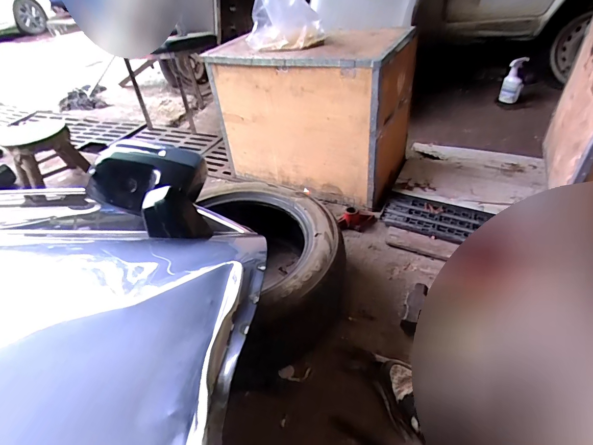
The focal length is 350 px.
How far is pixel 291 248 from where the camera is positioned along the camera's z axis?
1164mm

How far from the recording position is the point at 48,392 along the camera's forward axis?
1.274 feet

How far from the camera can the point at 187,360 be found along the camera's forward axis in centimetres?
41.3

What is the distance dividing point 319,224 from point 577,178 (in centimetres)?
63.1

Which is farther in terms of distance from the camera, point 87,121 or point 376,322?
point 87,121

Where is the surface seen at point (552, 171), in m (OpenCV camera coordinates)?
(0.743, -0.149, 1.007)

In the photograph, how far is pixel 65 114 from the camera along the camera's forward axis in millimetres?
2408

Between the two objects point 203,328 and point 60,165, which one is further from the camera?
point 60,165

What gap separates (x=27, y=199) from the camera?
1.390 meters

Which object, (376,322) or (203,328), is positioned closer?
(203,328)

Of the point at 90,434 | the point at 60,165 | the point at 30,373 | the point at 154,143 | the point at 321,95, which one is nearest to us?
the point at 90,434

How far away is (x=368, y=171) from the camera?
3.964 feet

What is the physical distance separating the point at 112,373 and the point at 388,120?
3.478ft

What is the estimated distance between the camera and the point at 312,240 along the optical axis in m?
0.921

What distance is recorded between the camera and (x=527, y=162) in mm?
1314

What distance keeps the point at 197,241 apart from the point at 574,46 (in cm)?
208.0

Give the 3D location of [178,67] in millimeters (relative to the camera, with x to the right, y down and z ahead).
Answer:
(-787, -1036, 2322)

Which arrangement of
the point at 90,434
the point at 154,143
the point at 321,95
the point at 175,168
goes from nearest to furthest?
the point at 90,434 → the point at 175,168 → the point at 321,95 → the point at 154,143

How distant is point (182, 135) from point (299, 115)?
1.058 metres

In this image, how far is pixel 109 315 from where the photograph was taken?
45.2cm

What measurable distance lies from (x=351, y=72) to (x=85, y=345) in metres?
0.907

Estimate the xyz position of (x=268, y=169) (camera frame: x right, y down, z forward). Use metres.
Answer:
(-0.116, -0.222, 1.443)

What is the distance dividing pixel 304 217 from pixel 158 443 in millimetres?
698
